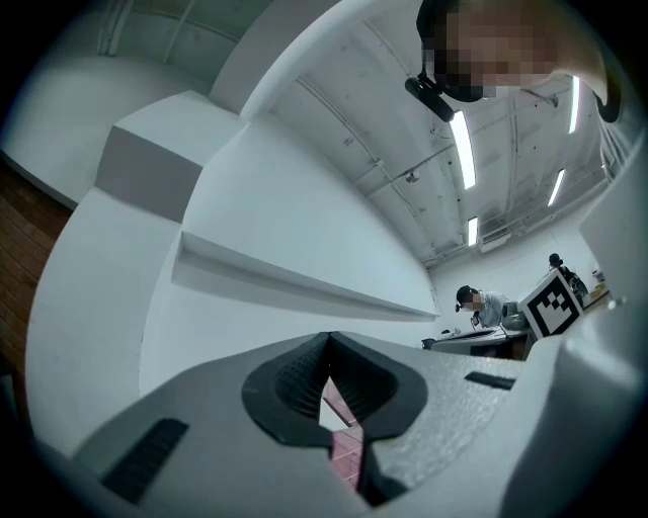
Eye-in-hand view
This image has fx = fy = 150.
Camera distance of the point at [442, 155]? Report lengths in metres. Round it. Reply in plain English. From where the picture was taken, the point at [442, 155] is about 1.7 m away.
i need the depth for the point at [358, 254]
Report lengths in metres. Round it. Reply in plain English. The depth at the point at [358, 254] is 1.3 m.
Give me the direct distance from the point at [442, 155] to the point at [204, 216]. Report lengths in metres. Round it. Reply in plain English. The point at [204, 216] lies at a distance from the point at [442, 155] of about 2.9 m.
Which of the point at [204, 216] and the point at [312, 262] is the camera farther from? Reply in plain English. In terms of distance to the camera, between the point at [204, 216] and the point at [312, 262] the larger belongs to the point at [312, 262].
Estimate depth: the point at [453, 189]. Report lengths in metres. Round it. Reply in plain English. The estimated depth of the point at [453, 189] from the camera is 2.3 m.
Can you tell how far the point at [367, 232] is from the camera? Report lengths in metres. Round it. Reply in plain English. Seen from the camera, the point at [367, 232] lies at a depth of 1.7 m.
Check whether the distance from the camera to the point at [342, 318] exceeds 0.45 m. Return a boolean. True
